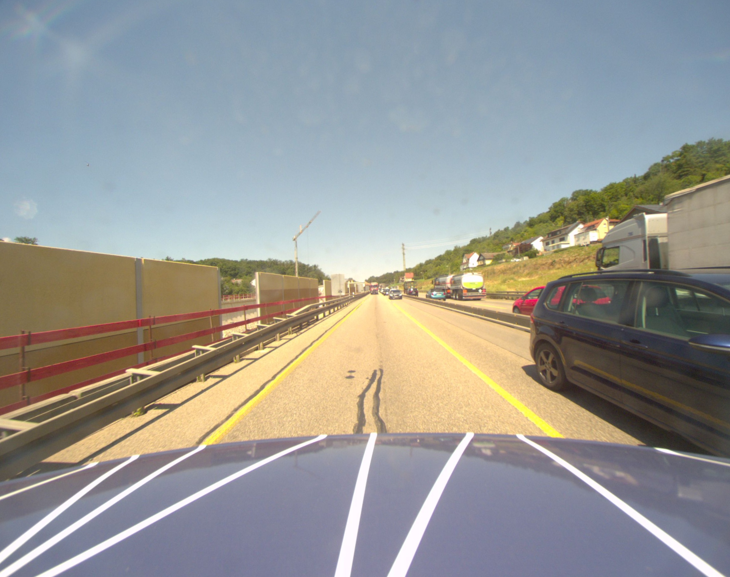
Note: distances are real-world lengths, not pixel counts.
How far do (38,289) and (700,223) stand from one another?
16967mm

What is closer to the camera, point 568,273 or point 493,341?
point 493,341

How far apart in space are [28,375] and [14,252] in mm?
2810

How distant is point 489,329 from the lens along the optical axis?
10391 millimetres

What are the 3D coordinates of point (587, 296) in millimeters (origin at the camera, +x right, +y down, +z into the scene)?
(2704, 104, 3370)

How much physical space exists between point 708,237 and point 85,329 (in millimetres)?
16971

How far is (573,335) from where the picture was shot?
3368mm

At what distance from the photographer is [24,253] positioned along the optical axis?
6.88 meters

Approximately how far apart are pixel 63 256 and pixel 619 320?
11.6 meters

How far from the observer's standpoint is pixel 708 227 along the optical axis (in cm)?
719

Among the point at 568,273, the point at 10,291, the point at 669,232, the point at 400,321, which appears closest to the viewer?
the point at 10,291

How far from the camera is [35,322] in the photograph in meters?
7.03

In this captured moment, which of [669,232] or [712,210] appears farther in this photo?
[669,232]

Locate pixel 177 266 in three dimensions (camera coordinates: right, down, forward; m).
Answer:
(-7.64, -0.88, 11.91)

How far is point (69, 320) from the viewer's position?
7.75 metres

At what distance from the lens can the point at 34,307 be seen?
703 cm

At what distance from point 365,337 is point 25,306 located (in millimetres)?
8471

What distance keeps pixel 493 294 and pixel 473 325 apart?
21.2 metres

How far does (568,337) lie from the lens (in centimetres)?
342

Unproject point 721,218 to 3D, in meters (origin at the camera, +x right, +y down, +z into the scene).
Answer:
(9.02, -1.75, 6.92)

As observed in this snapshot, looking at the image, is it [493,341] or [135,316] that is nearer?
[493,341]

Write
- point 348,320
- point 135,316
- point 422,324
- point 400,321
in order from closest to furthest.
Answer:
point 135,316, point 422,324, point 400,321, point 348,320

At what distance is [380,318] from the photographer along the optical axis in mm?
15339
